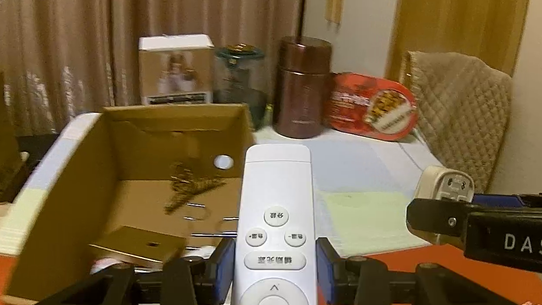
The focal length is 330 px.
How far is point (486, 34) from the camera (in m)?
0.748
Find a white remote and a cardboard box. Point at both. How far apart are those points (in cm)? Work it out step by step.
White remote: at (274, 283), depth ≈ 13.6 cm
Cardboard box: at (175, 64), depth ≈ 54.6 cm
Difference in the image plane ≈ 29.5 cm
Depth difference = 54.6 - 13.6 = 41.0 cm
Distance = sqrt(difference in the image plane^2 + depth difference^2) = sqrt(29.5^2 + 41.0^2) = 50.5 cm
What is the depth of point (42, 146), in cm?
132.2
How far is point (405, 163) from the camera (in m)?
0.618
